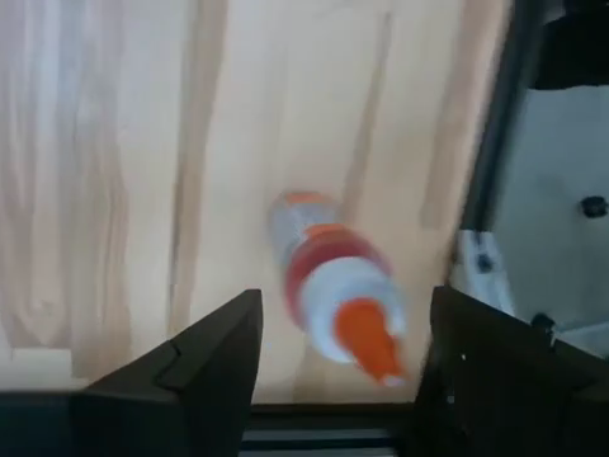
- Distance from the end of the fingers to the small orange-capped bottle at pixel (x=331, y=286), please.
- 0.3 in
